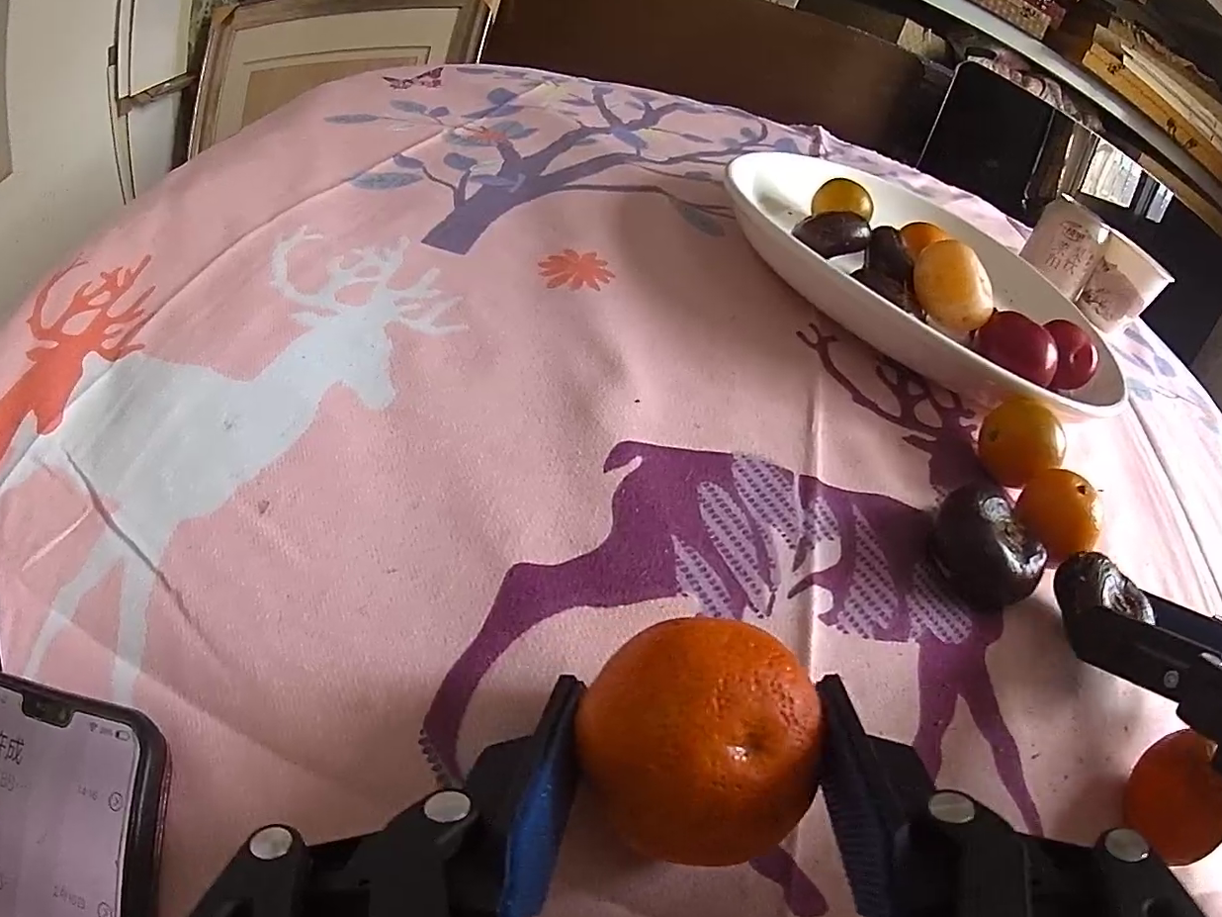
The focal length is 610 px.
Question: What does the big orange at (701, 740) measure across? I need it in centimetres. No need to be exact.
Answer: 4cm

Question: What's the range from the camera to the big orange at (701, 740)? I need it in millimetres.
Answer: 92mm

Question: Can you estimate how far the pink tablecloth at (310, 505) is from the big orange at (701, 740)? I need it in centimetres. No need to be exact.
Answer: 12cm

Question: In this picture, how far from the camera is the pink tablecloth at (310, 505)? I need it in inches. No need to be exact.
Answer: 5in

